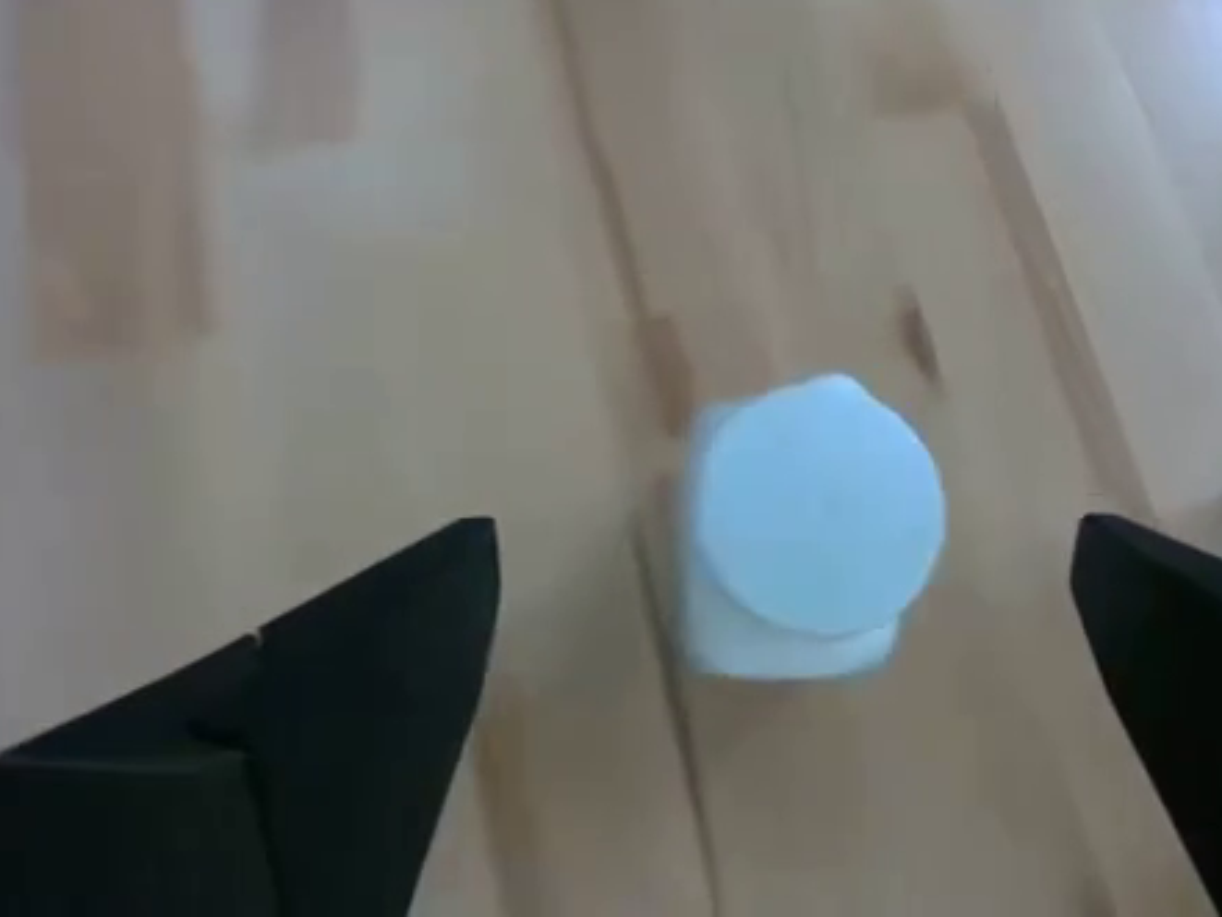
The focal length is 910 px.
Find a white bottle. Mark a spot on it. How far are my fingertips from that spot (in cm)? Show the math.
Where the fingertips would meet: pixel (811, 574), depth ≈ 10.9 cm
White bottle: pixel (813, 519), depth ≈ 13.3 cm
Forward = object depth − fingertip depth = 13.3 − 10.9 = 2.4 cm
Right of the fingertips ≈ 0.3 cm
Down from the fingertips ≈ -0.4 cm
Total distance = √(forward² + right² + down²) = √(2.4² + 0.3² + (-0.4)²) = 2.5 cm
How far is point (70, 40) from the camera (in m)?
0.236
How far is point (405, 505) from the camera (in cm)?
21.0
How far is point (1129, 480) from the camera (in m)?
0.234
